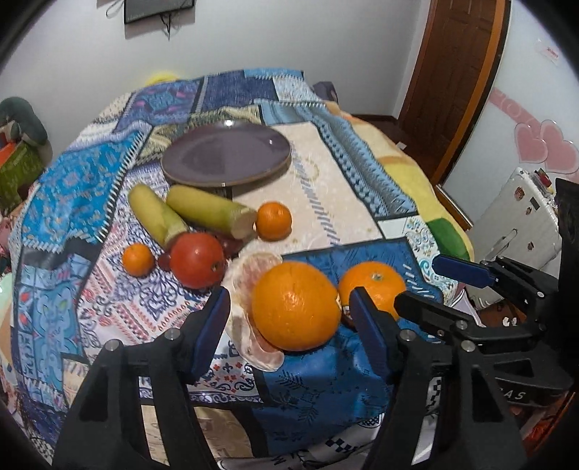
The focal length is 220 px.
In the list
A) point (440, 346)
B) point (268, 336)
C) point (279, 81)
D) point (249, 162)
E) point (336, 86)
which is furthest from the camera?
point (336, 86)

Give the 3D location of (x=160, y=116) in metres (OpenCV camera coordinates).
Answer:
(-0.296, -0.265, 0.394)

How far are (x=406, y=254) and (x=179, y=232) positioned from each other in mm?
254

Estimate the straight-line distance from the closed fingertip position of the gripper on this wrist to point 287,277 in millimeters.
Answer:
16

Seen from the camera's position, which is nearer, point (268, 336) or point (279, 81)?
point (268, 336)

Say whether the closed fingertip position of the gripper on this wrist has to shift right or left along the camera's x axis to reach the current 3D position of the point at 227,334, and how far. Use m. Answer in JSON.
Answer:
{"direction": "left", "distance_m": 0.049}

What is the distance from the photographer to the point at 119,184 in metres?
0.254

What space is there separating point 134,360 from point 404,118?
8.059ft

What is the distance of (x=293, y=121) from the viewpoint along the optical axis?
42.4 cm

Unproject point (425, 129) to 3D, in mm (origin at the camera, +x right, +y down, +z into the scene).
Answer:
(1257, -964, 1627)

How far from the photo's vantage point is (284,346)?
0.138 meters

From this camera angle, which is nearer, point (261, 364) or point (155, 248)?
point (261, 364)

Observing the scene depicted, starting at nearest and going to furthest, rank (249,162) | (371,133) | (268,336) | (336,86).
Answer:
(268,336) < (249,162) < (371,133) < (336,86)

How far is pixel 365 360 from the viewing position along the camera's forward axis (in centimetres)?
15.5

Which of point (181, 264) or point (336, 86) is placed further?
point (336, 86)

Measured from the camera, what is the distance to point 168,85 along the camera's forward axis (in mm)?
480

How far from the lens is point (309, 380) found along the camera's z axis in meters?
0.140

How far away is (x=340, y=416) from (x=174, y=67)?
1537mm

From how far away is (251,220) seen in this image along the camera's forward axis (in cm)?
20.8

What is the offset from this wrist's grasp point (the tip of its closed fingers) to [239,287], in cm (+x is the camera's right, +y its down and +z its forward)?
(-4.0, 0.9, 4.0)

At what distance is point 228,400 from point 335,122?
1.579 feet

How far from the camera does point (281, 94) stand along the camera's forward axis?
1.685 ft

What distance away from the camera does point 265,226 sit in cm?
21.6

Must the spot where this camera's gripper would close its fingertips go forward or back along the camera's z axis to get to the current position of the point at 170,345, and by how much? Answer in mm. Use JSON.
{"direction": "back", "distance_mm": 69}

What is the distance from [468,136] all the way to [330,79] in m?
1.096

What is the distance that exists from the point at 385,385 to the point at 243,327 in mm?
128

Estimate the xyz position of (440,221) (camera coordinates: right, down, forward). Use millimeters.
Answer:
(232, -18, 287)
